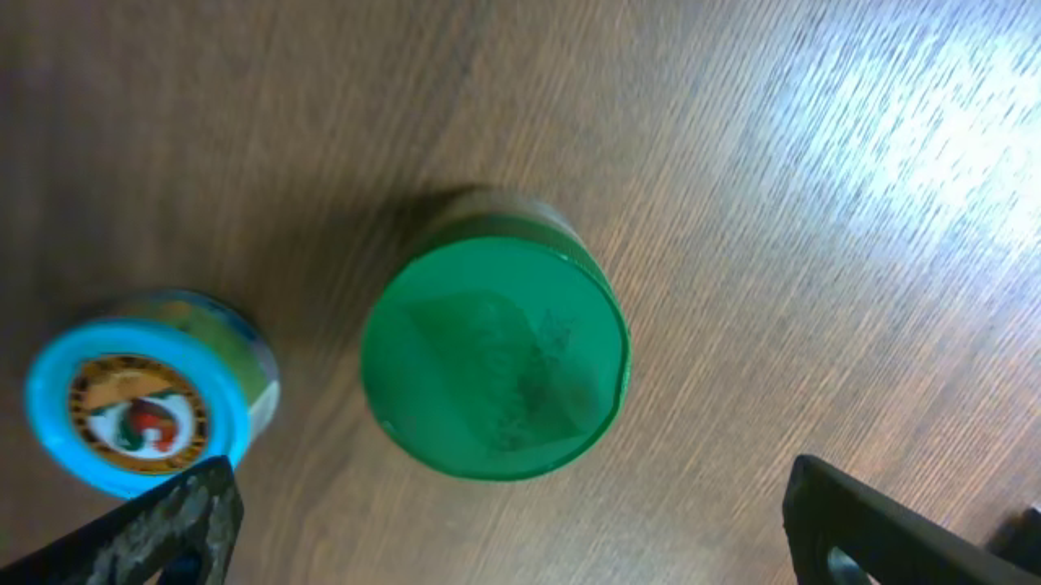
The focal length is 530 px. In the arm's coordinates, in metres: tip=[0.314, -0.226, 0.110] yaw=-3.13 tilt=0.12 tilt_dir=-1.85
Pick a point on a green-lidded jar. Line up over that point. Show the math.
Green-lidded jar: at (496, 342)
Where the gripper would land: (511, 389)
Error right in the image ≈ -0.003 m
Error up in the image ≈ 0.013 m
Image right, in the arm's axes = (cos(yaw), sin(yaw)) = (cos(-3.13), sin(-3.13)) = (-1.000, -0.012)
Image up, in the arm's axes = (-sin(yaw), cos(yaw)) = (0.012, -1.000)
Move = error right × image right + error up × image up = -0.003 × (-1.000, -0.012) + 0.013 × (0.012, -1.000) = (0.003, -0.013) m
Goal = tip + move = (0.314, -0.226) + (0.003, -0.013) = (0.317, -0.239) m
Length of the move = √(0.003² + (-0.013)²) = 0.013 m
Lined up already (within 0.02 m)? 0.013 < 0.02, so yes
